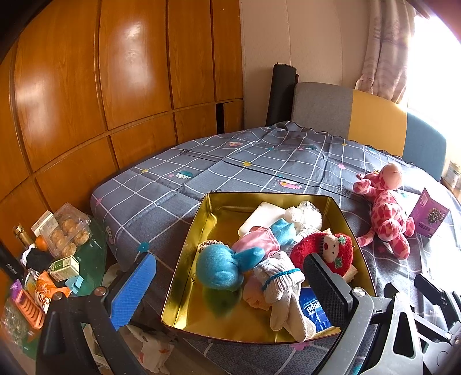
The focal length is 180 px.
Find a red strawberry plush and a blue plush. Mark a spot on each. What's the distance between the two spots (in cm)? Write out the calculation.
Red strawberry plush: pixel (335, 249), depth ≈ 19.4 cm
Blue plush: pixel (219, 267), depth ≈ 19.6 cm
Offset across the image ≈ 14.9 cm
Depth offset = 19.6 - 19.4 = 0.2 cm
Total distance = sqrt(offset across the image^2 + depth offset^2) = sqrt(14.9^2 + 0.2^2) = 14.9 cm
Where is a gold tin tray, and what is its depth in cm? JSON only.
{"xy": [221, 213], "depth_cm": 38.9}
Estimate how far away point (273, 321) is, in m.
0.161
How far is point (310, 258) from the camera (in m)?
0.097
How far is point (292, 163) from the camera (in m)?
0.567
